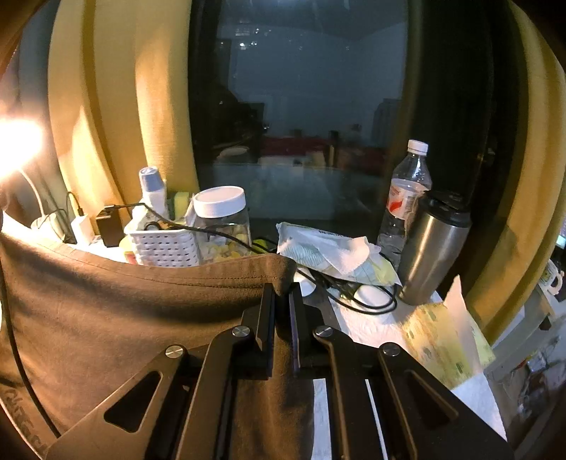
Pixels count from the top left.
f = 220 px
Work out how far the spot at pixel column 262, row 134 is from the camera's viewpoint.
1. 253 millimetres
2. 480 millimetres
2
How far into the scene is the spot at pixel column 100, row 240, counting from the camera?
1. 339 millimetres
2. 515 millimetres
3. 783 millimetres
1
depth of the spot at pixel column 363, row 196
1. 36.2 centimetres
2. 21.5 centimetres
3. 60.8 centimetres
3
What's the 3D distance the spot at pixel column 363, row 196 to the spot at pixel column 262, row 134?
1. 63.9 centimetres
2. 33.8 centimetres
2
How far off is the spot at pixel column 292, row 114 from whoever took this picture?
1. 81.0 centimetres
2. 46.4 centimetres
2
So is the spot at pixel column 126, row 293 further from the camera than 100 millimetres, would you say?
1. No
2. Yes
2
